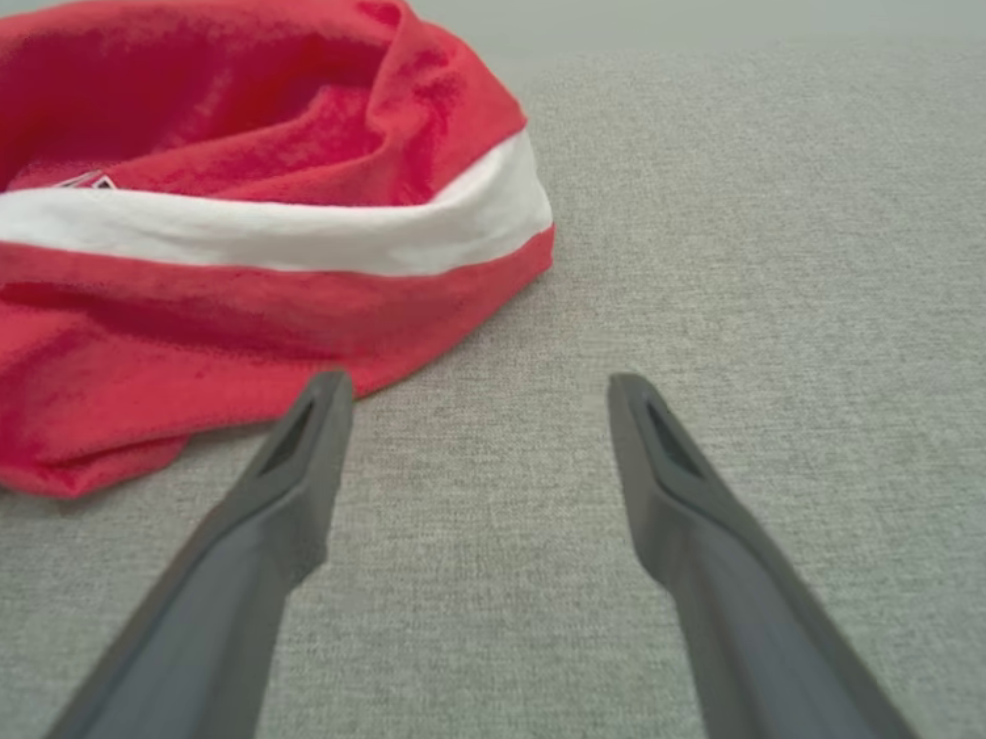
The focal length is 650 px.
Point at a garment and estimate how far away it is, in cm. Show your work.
Pixel: (191, 193)
Opposite edges: (116, 0), (200, 429)
Size in pixels = √((200 - 116)² + (429 - 0)²) = 437 px
Physical size ≈ 10.8 cm
Depth = focal length × physical size / size in pixels = 650 × 10.8 / 437 = 16.1 cm
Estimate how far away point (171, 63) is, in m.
0.163
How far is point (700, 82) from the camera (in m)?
0.331
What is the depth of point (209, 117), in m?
0.171
